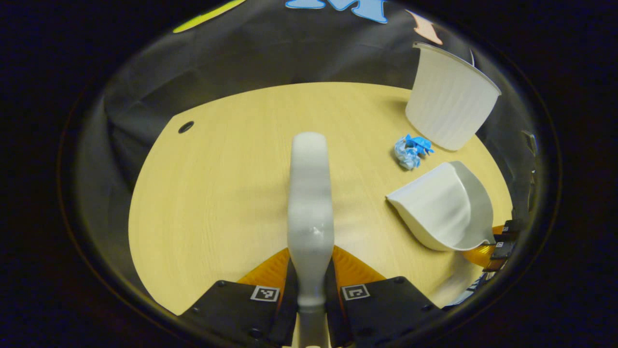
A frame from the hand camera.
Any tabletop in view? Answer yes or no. Yes.
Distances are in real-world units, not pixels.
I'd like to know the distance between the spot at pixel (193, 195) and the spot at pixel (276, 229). 0.161 m.
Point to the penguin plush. I don't see any penguin plush in this image.
